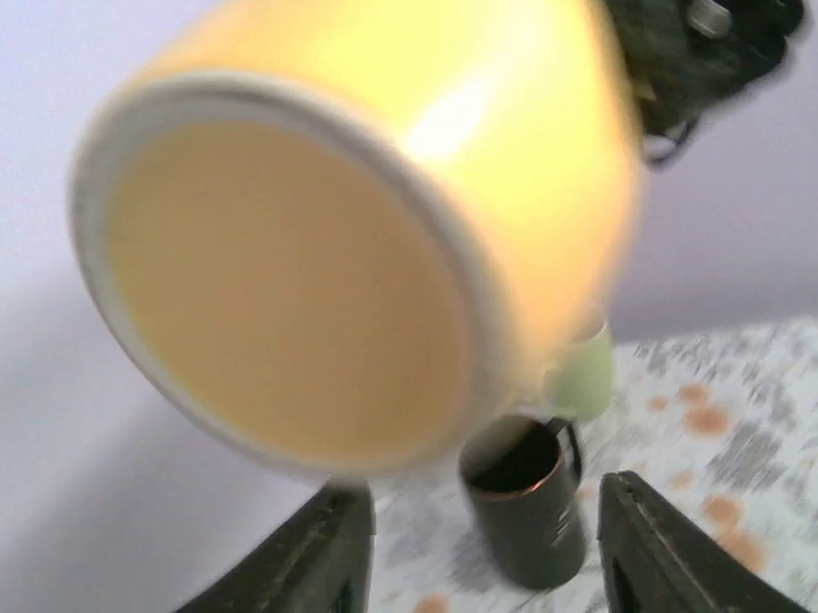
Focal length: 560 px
Would the yellow cup have to shift left in the image to move horizontally toward the dark teal handled mug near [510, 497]? no
Is it wrong to say that the yellow cup sits left of the dark teal handled mug from the camera's point of view? no
Viewing this photo on a small screen that starts at the top and scrolls down, which of the dark teal handled mug or the yellow cup comes into view first? the yellow cup
If a depth map placed the yellow cup at the distance where the dark teal handled mug really is, would the mapped distance for the yellow cup be too low or too high? too high
First claim: the yellow cup is not nearer the camera than the dark teal handled mug. Second claim: the dark teal handled mug is not nearer the camera than the yellow cup. Which is accurate, the first claim or the second claim? the second claim
